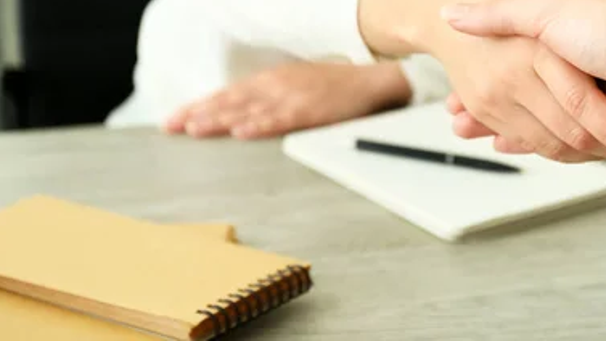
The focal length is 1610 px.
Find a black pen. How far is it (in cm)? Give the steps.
Pixel: (434, 156)
Endpoints: (356, 143), (520, 171)
Span in the image = √((520 − 356)² + (171 − 143)²) = 166 px
Real span ≈ 12.7 cm
Depth = focal length × real span ÷ span in the image = 1610 × 12.7 ÷ 166 = 123.2 cm
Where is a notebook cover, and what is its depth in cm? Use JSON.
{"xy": [447, 184], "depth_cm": 118.5}
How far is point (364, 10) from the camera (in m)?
1.19
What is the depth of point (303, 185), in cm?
121.4
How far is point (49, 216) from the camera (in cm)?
110.7
